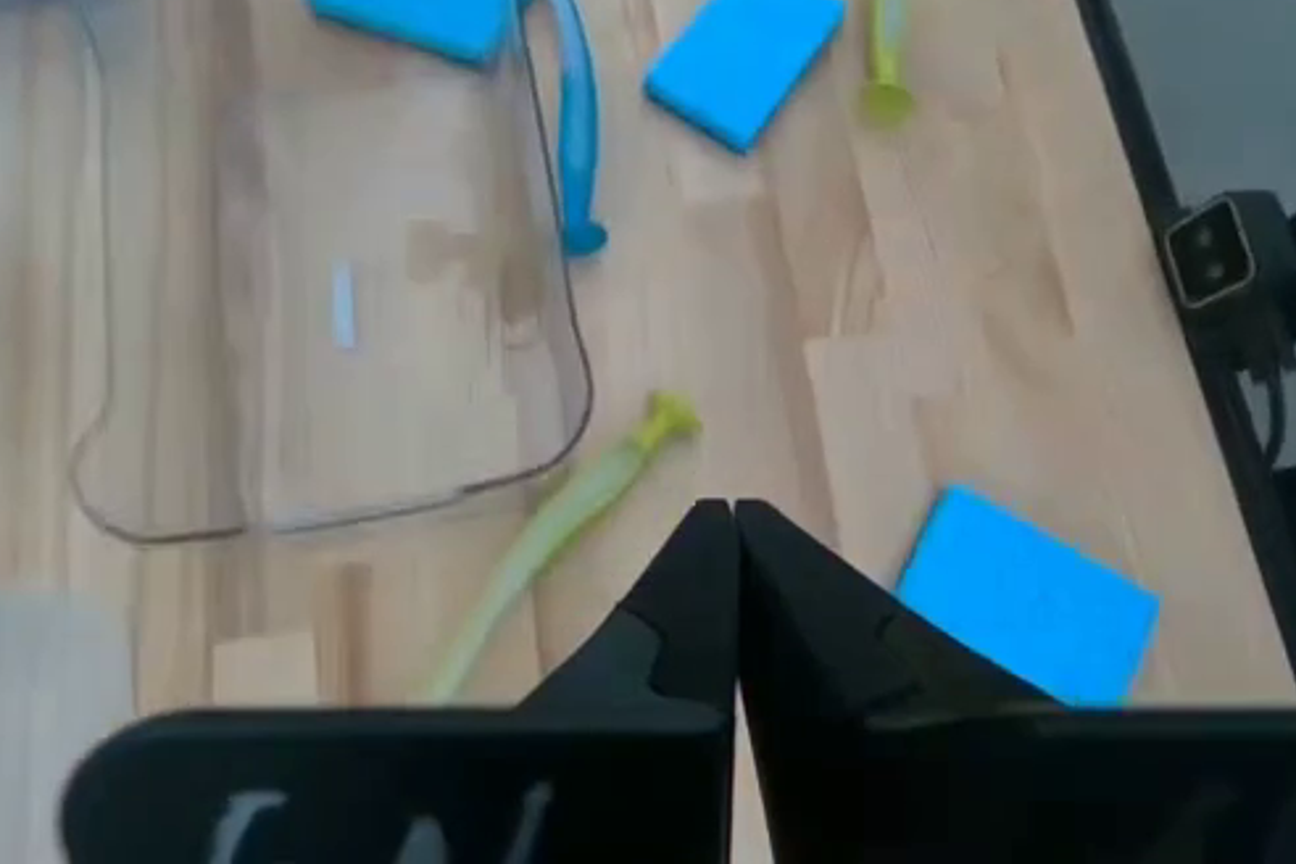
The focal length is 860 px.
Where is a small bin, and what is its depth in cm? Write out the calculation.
Location: (346, 385)
Endpoints: (102, 229), (555, 226)
Apparent size = sqrt((555 - 102)^2 + (229 - 226)^2) = 453 px
True size ≈ 21.5 cm
Distance from the camera = focal length * true size / apparent size = 860 * 21.5 / 453 = 40.8 cm
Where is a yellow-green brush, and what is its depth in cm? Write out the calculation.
Location: (604, 480)
Endpoints: (437, 666), (682, 401)
Apparent size = sqrt((682 - 437)^2 + (666 - 401)^2) = 361 px
True size ≈ 15.2 cm
Distance from the camera = focal length * true size / apparent size = 860 * 15.2 / 361 = 36.2 cm
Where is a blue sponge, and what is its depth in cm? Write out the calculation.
Location: (725, 75)
Endpoints: (699, 14), (794, 84)
Apparent size = sqrt((794 - 699)^2 + (84 - 14)^2) = 118 px
True size ≈ 6.3 cm
Distance from the camera = focal length * true size / apparent size = 860 * 6.3 / 118 = 45.9 cm
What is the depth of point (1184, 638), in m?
0.383
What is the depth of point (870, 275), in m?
0.423
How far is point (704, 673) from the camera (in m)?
0.063
